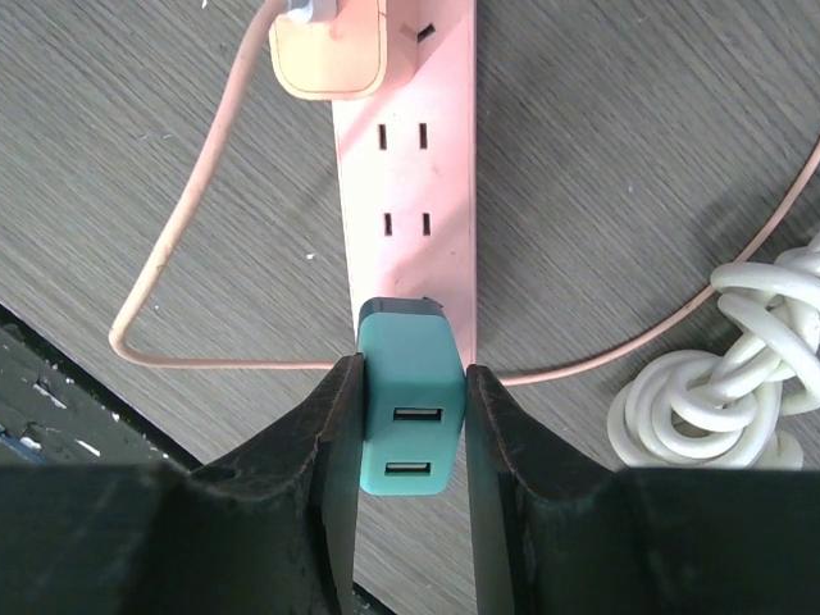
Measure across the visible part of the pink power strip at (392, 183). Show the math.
Actual size ≈ 4.4 cm
Opposite edges: (340, 183), (475, 183)
Apparent size = 475 − 340 = 135 px
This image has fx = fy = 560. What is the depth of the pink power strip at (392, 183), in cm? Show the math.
Distance from the camera = focal length × actual size ÷ apparent size = 560 × 4.4 ÷ 135 = 18.3 cm
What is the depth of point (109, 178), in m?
0.22
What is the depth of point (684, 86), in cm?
17.9
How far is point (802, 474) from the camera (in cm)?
3.4
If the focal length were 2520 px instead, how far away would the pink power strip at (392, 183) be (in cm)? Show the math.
Distance from the camera = focal length × actual size ÷ apparent size = 2520 × 4.4 ÷ 135 = 82.1 cm
